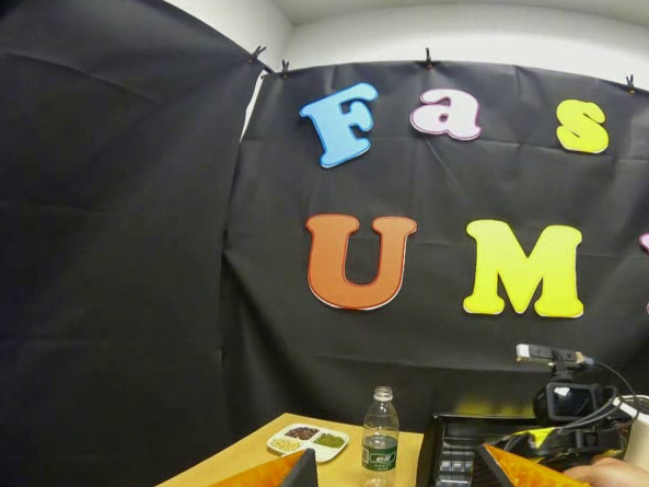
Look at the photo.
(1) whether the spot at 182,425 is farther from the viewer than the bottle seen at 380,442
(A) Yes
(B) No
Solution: (A)
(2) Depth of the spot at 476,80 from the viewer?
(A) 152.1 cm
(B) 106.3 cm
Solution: (B)
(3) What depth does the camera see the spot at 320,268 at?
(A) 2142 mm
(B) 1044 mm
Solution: (B)
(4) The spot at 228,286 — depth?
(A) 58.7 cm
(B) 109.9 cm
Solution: (B)
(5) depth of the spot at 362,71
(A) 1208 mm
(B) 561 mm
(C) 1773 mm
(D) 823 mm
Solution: (A)
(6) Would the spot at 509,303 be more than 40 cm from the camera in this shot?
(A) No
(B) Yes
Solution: (B)
